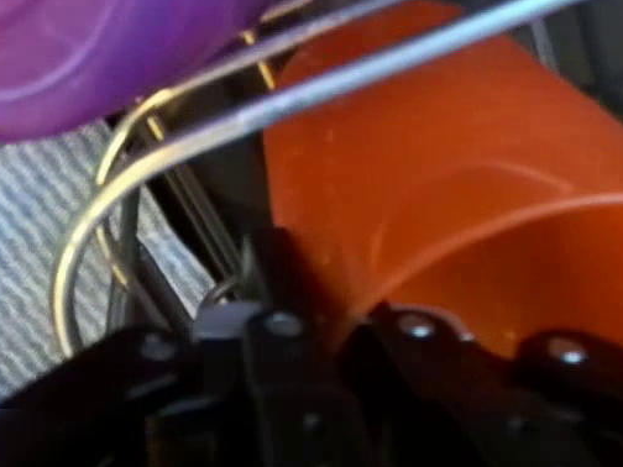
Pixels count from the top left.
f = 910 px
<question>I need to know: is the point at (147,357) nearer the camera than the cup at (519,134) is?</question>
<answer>Yes.</answer>
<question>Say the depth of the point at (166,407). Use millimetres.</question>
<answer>117 mm.</answer>
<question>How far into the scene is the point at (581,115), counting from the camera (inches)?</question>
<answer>6.3 in.</answer>
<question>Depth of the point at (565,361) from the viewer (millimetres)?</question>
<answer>128 mm.</answer>
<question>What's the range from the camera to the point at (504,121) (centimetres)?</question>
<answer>15.7 cm.</answer>
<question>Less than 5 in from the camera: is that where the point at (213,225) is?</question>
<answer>No.</answer>
